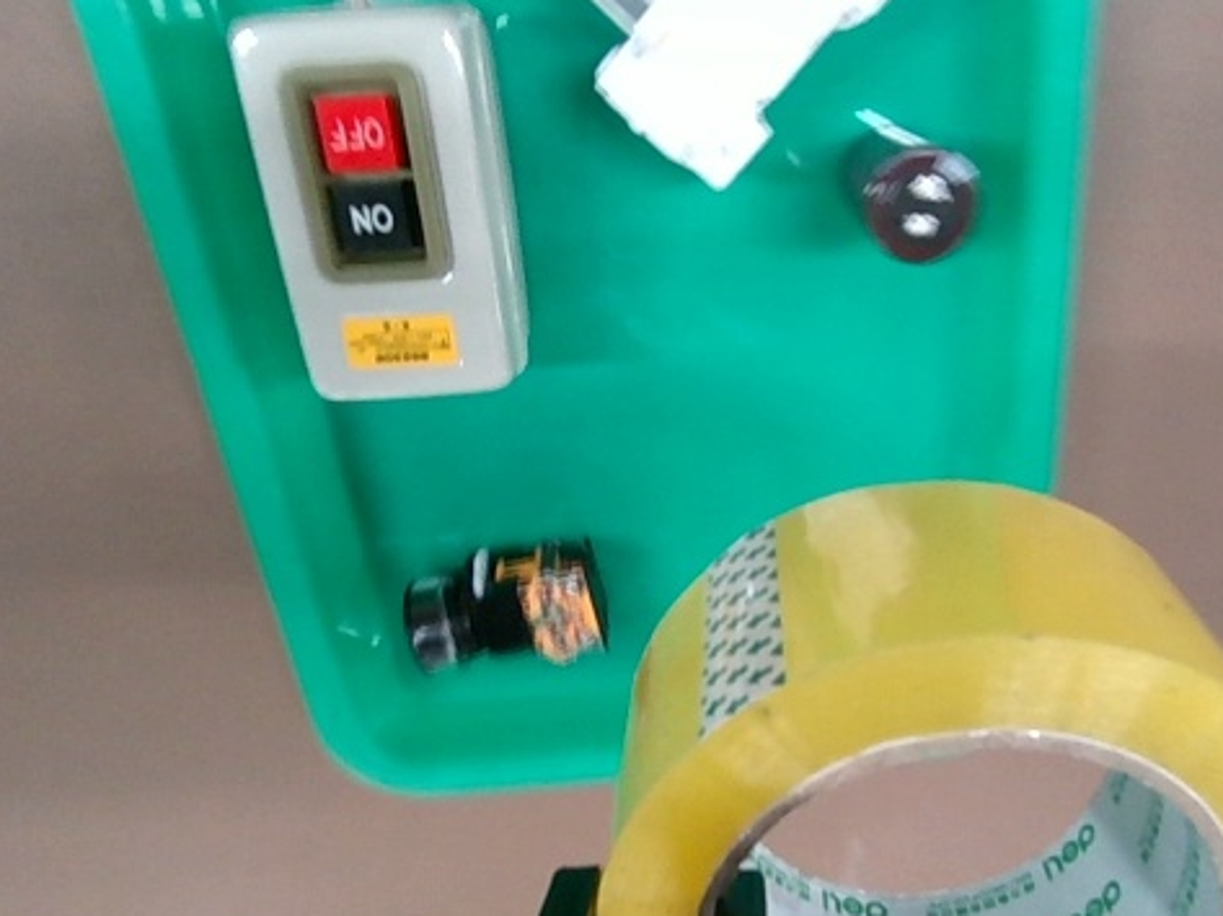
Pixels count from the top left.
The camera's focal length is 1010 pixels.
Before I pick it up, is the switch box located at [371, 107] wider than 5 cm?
Yes.
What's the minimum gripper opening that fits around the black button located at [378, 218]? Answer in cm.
2
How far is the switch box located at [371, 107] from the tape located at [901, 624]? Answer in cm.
20
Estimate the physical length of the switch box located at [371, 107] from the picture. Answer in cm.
10
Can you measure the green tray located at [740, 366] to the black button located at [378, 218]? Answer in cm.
13
